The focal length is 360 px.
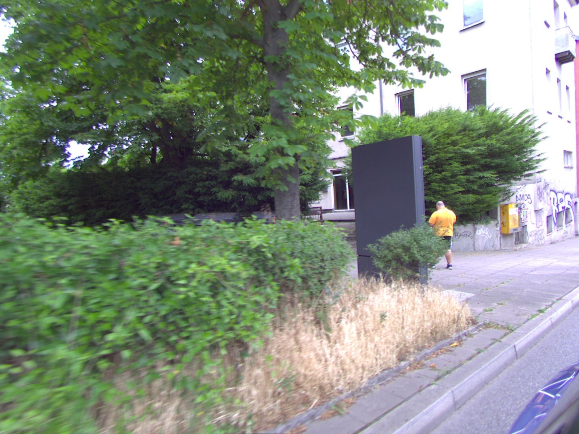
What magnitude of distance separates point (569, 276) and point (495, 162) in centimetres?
463

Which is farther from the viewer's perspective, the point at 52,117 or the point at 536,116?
the point at 536,116

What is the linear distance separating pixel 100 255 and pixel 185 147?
16.5ft

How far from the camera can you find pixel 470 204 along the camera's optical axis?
12.2m

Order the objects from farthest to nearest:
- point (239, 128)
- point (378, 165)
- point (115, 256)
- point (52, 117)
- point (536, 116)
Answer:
1. point (536, 116)
2. point (115, 256)
3. point (52, 117)
4. point (378, 165)
5. point (239, 128)

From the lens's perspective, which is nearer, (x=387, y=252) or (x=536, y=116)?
(x=387, y=252)

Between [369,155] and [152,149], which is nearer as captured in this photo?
[369,155]

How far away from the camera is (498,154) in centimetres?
1198

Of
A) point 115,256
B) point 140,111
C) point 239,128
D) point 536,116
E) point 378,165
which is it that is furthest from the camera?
point 536,116

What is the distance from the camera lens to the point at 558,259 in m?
10.8

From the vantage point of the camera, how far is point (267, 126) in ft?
13.6

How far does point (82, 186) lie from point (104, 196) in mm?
860

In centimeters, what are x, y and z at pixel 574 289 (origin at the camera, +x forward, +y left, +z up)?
(684, -506, -124)

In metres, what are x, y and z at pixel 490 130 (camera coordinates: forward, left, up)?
(11.89, -6.33, 2.63)

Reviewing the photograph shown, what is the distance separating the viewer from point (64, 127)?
9.71 metres

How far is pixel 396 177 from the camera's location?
19.9 ft

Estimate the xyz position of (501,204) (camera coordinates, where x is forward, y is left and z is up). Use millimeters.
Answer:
(13245, -7386, 421)

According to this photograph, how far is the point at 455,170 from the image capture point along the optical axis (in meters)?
11.3

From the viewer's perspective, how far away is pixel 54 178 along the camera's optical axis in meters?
13.0

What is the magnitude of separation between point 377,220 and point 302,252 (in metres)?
5.18

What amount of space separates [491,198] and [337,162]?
929cm

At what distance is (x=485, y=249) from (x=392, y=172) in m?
8.49

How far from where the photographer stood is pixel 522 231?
576 inches
